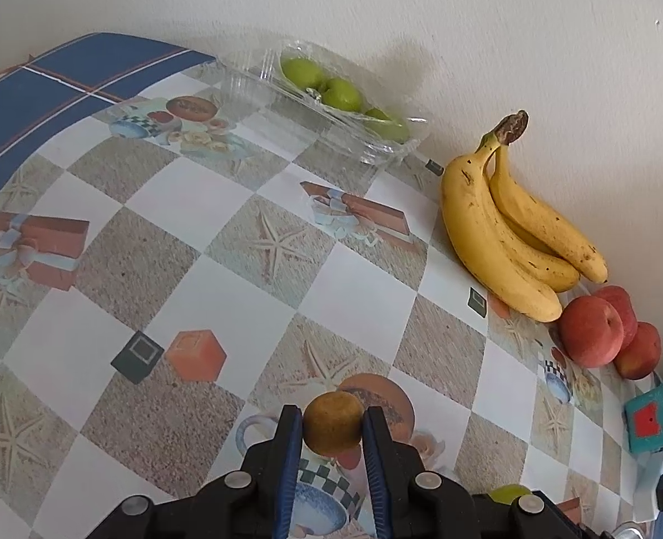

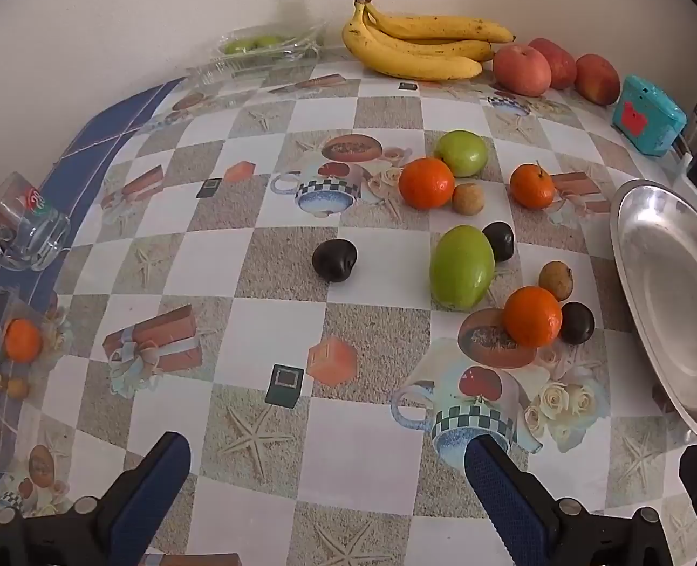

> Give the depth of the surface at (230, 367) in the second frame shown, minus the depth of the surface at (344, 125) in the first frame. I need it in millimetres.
-44 mm
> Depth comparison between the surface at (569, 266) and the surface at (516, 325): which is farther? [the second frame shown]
the surface at (569, 266)
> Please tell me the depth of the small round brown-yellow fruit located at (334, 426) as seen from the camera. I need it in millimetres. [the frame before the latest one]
around 113 mm
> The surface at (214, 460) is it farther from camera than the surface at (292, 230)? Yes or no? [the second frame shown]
no
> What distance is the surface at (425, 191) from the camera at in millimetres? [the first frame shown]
around 328 mm
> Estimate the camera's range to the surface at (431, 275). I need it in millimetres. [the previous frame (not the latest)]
around 256 mm
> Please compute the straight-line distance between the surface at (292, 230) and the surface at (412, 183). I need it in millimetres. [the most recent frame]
around 95 mm
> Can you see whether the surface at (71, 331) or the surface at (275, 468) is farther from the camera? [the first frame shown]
the surface at (71, 331)
